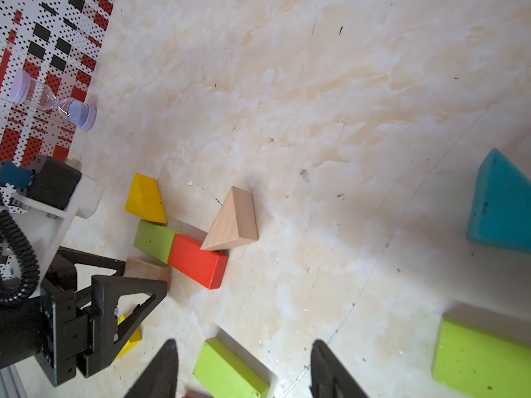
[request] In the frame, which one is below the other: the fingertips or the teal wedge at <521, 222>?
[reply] the fingertips
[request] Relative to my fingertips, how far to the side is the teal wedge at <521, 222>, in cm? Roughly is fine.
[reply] 12 cm right
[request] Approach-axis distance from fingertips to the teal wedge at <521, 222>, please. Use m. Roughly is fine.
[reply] about 0.04 m
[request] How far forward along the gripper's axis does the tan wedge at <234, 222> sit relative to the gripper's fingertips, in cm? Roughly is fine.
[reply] about 11 cm
